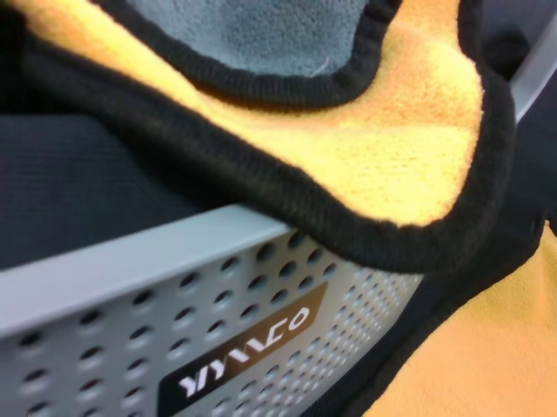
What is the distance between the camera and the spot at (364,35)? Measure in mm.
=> 143 millimetres.
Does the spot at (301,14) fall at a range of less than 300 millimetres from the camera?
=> Yes.
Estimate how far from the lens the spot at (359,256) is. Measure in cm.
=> 10.8 centimetres.
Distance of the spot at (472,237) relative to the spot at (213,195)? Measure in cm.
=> 5.8 centimetres.
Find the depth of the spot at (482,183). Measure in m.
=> 0.125 metres.
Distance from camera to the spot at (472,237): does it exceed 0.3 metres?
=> No.
